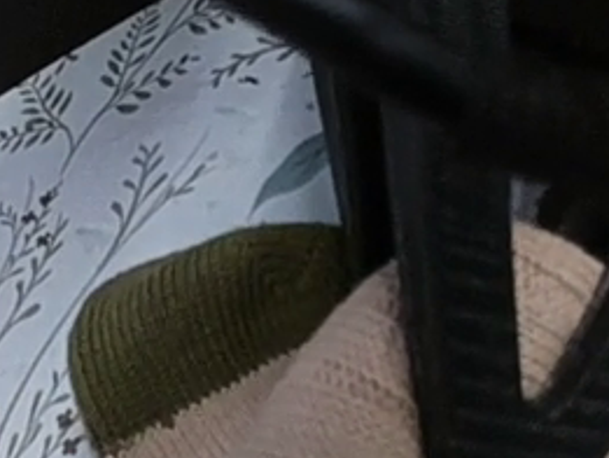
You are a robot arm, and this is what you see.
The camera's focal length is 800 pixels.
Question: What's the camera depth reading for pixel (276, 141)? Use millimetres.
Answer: 178

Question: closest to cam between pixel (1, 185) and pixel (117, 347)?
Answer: pixel (117, 347)

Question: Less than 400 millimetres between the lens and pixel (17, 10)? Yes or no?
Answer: Yes

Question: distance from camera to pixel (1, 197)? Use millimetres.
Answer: 193

